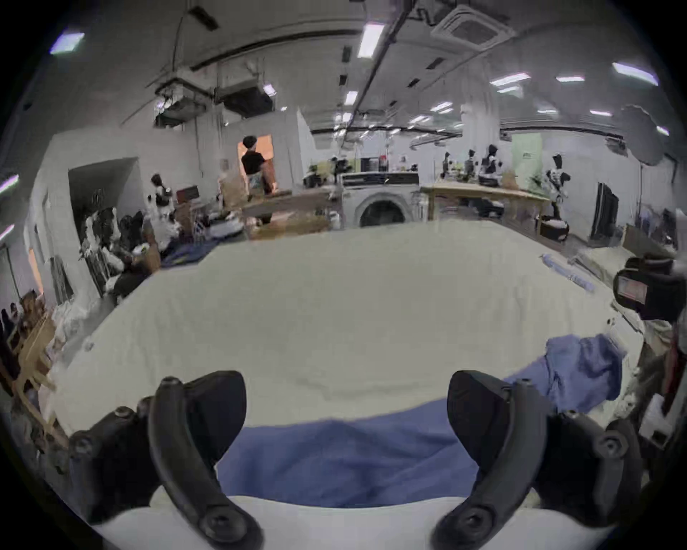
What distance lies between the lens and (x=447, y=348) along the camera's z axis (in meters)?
0.32

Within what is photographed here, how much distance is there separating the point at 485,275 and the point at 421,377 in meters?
0.41

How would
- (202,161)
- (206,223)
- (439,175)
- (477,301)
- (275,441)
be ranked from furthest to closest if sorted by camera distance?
(439,175), (202,161), (206,223), (477,301), (275,441)

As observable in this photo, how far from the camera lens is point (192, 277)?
0.66m

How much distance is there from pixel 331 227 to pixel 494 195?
148.4 cm

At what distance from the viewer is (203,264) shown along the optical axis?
77.3 cm

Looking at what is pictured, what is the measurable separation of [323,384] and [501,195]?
1.98m

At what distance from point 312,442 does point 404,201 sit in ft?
4.93

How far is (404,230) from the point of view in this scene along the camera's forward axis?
0.94 m

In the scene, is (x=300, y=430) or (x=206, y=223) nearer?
(x=300, y=430)

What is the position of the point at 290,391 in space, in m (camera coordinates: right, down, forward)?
(-0.081, 0.176, 0.270)

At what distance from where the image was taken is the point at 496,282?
47.5cm

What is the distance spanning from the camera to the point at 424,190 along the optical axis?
1372 mm

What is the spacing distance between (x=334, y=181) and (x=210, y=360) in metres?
2.76

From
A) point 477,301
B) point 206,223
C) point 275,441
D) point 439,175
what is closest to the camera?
point 275,441

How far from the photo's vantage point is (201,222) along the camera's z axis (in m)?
3.61

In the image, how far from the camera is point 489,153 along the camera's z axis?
9.937ft

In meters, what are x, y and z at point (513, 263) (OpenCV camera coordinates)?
(0.600, -0.042, 0.558)

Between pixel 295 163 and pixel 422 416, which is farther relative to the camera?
pixel 295 163

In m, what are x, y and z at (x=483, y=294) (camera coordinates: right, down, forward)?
(0.353, 0.047, 0.437)

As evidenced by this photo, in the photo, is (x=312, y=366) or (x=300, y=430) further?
(x=312, y=366)

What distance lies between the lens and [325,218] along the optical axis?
1.83m

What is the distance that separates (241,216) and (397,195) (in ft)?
4.18
